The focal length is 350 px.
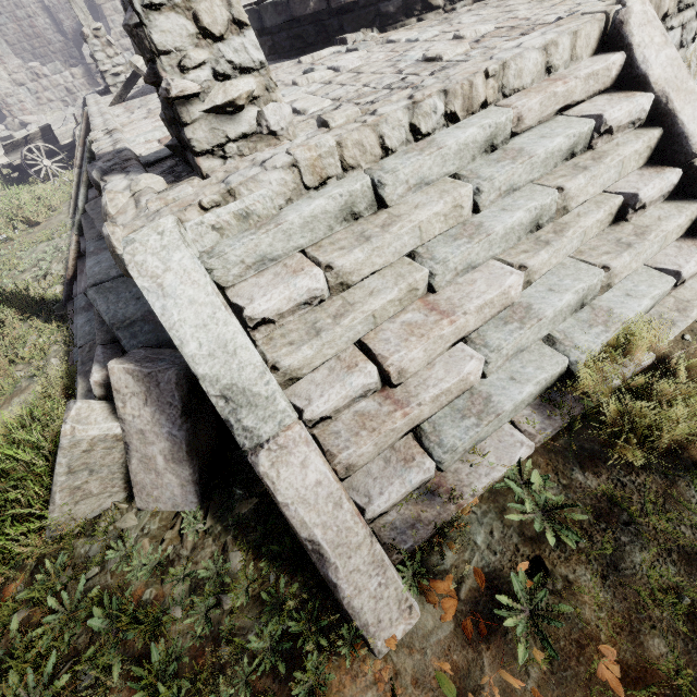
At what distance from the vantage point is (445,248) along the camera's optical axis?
218 centimetres

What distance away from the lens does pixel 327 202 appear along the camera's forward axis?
6.61ft

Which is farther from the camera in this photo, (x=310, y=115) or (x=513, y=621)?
(x=310, y=115)

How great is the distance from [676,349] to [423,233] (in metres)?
1.96

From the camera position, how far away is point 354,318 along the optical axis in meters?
1.95

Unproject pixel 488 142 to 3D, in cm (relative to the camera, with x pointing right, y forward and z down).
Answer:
(94, 234, -138)

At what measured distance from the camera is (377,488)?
197 cm

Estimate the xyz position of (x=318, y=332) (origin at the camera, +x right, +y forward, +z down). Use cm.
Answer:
(-17, 193, -9)

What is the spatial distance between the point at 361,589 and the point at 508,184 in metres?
2.58

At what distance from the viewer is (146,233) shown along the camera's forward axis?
5.62ft

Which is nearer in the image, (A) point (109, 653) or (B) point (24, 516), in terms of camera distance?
(A) point (109, 653)

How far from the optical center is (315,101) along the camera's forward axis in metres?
3.01

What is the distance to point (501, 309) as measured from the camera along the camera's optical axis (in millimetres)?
2283

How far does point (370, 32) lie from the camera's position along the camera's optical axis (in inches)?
199

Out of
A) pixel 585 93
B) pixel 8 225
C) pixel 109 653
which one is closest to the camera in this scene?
pixel 109 653

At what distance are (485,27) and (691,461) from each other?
4169mm

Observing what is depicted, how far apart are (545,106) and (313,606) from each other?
3487 millimetres

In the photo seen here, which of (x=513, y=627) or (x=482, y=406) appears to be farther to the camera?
(x=482, y=406)

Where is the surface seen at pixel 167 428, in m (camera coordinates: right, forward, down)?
(-1.16, 2.23, 0.51)

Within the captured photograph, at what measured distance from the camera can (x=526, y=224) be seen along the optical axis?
7.66 feet

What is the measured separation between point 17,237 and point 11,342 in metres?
5.11

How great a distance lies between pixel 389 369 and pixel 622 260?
186cm

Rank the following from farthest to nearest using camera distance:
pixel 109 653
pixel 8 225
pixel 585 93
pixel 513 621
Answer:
pixel 8 225
pixel 585 93
pixel 109 653
pixel 513 621
